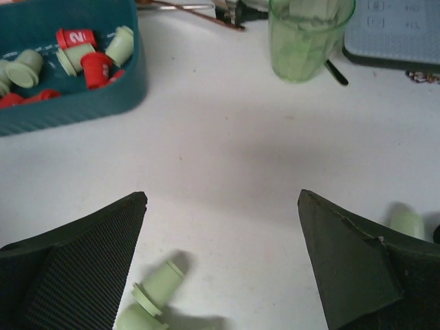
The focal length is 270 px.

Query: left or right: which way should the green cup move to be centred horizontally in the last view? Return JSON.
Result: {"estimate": "right"}
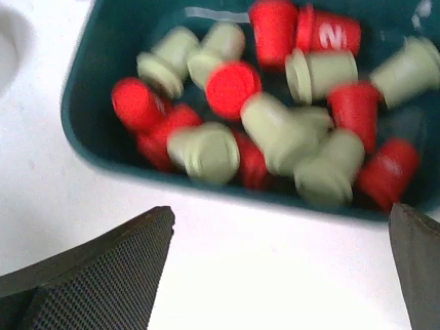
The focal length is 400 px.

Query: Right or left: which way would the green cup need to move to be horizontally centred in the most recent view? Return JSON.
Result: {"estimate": "left"}
